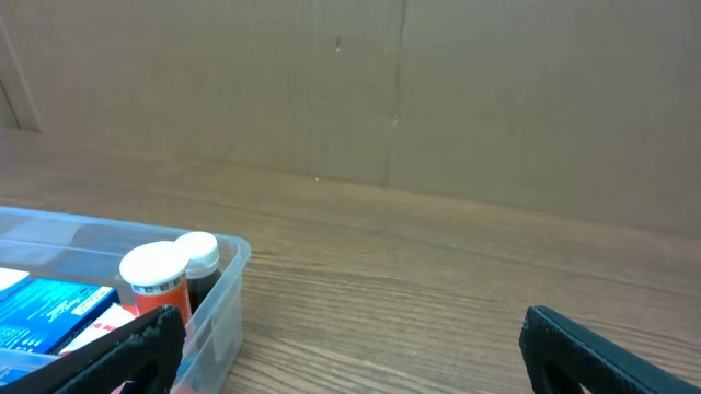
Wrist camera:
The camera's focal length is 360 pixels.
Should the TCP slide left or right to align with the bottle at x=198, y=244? Left.
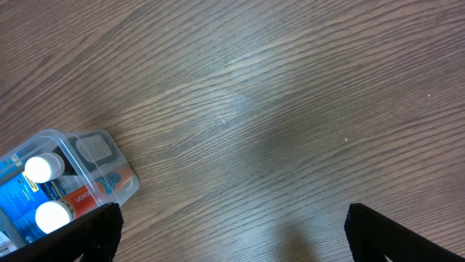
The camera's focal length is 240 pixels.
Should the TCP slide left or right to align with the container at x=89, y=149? Left.
